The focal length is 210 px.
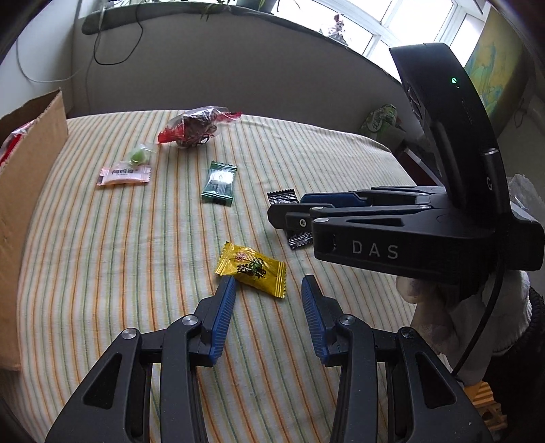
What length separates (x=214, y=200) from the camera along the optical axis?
16.2cm

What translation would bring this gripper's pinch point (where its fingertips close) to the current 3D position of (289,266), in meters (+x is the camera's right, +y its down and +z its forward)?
(0.015, -0.006, 0.018)

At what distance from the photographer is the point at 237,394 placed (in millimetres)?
87

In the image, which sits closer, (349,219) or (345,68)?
(349,219)

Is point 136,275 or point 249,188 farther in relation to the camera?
point 249,188

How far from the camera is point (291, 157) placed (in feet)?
0.771

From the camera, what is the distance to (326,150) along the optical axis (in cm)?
27.6

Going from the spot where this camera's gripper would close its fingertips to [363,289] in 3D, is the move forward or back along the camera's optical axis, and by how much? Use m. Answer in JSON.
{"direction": "forward", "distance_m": 0.025}

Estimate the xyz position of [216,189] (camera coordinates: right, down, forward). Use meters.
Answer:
(-0.042, -0.030, 0.164)

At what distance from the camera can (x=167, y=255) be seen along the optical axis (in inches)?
4.90

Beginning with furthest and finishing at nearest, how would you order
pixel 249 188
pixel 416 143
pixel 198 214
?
pixel 416 143
pixel 249 188
pixel 198 214

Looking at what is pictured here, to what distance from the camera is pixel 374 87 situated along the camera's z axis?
624mm

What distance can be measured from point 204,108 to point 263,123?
0.110 m

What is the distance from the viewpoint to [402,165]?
0.718 metres

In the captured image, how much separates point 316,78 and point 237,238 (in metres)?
0.686

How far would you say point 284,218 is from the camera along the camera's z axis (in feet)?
0.512

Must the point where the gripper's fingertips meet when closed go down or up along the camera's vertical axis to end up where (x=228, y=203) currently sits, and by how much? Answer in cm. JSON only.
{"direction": "up", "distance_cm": 5.3}

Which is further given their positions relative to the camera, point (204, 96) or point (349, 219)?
point (204, 96)

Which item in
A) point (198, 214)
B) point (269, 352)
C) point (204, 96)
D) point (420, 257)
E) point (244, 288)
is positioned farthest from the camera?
point (204, 96)

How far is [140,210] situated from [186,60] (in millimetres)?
554

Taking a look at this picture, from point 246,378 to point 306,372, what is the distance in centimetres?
3.7

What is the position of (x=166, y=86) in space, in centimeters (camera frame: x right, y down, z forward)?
(-30.2, -41.3, 46.0)

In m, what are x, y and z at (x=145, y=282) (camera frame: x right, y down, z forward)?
(-0.075, 0.034, 0.109)

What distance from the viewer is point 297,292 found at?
0.137 meters

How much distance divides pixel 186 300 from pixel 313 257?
3.90 inches

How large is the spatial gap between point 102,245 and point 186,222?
6.5cm

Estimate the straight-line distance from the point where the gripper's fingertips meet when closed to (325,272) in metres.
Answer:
0.050
